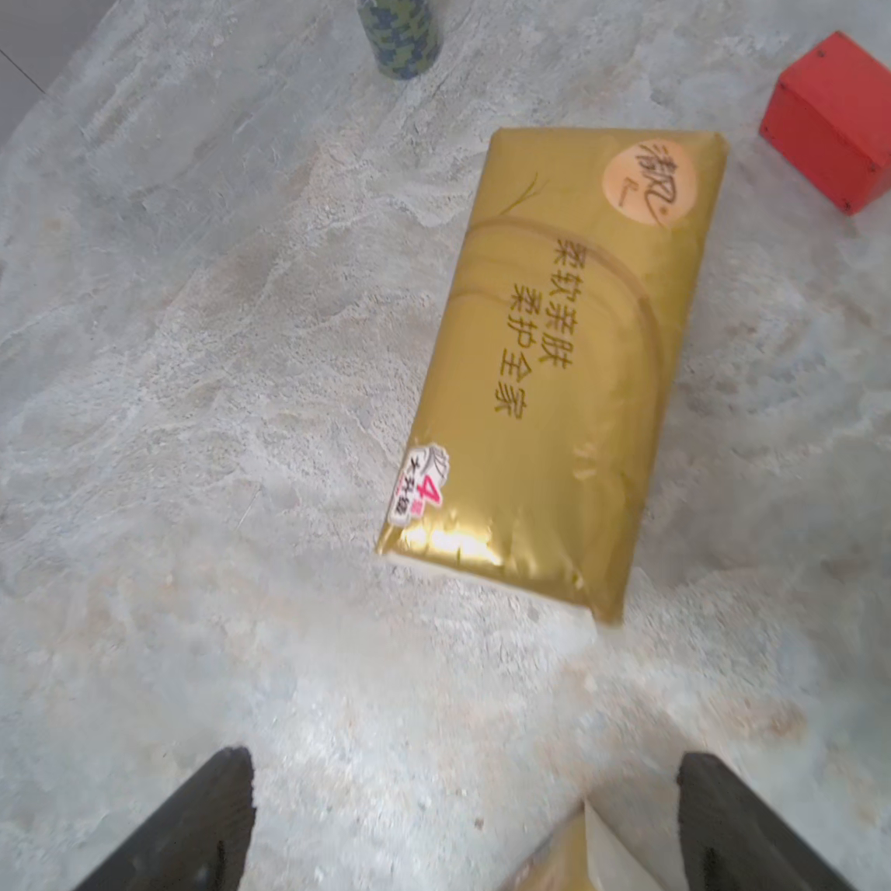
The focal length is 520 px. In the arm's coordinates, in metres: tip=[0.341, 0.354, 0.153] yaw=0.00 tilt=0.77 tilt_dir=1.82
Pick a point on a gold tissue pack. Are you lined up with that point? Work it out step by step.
Gold tissue pack: at (523, 482)
Spot straight below the gripper: (536, 694)
Error right in the picture ≈ 0.006 m, ignoring height (the point only appears left of the landing spot because of the viewpoint)
Error up in the picture ≈ 0.064 m
Picture right, in the arm's axes = (cos(yaw), sin(yaw)) = (cos(0.00), sin(0.00)) = (1.000, 0.000)
Picture up, in the arm's axes = (-sin(yaw), cos(yaw)) = (0.000, 1.000)
Move = error right * picture right + error up * picture up = 0.006 * (1.000, 0.000) + 0.064 * (0.000, 1.000) = (0.006, 0.064) m
New position = tip + move = (0.341, 0.354) + (0.006, 0.064) = (0.347, 0.418) m
Distance to move = sqrt(0.006^2 + 0.064^2) = 0.064 m
Lined up (within 0.02 m)? 0.064 >= 0.02, so no
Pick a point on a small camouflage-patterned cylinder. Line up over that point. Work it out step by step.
Small camouflage-patterned cylinder: at (399, 26)
Spot straight below the gripper: (536, 694)
Error right in the picture ≈ -0.061 m
Error up in the picture ≈ 0.315 m
Picture right, in the arm's axes = (cos(yaw), sin(yaw)) = (cos(0.00), sin(0.00)) = (1.000, 0.000)
Picture up, in the arm's axes = (-sin(yaw), cos(yaw)) = (0.000, 1.000)
Move = error right * picture right + error up * picture up = -0.061 * (1.000, 0.000) + 0.315 * (0.000, 1.000) = (-0.061, 0.315) m
New position = tip + move = (0.341, 0.354) + (-0.061, 0.315) = (0.280, 0.669) m
Distance to move = sqrt((-0.061)^2 + 0.315^2) = 0.321 m
Lined up before the move (within 0.02 m)? 0.321 >= 0.02, so no
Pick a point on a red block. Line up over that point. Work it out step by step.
Red block: at (850, 123)
Spot straight below the gripper: (536, 694)
Error right in the picture ≈ 0.136 m
Error up in the picture ≈ 0.209 m
Picture right, in the arm's axes = (cos(yaw), sin(yaw)) = (cos(0.00), sin(0.00)) = (1.000, 0.000)
Picture up, in the arm's axes = (-sin(yaw), cos(yaw)) = (0.000, 1.000)
Move = error right * picture right + error up * picture up = 0.136 * (1.000, 0.000) + 0.209 * (0.000, 1.000) = (0.136, 0.209) m
New position = tip + move = (0.341, 0.354) + (0.136, 0.209) = (0.477, 0.563) m
Distance to move = sqrt(0.136^2 + 0.209^2) = 0.249 m
Lined up before the move (within 0.02 m)? 0.249 >= 0.02, so no
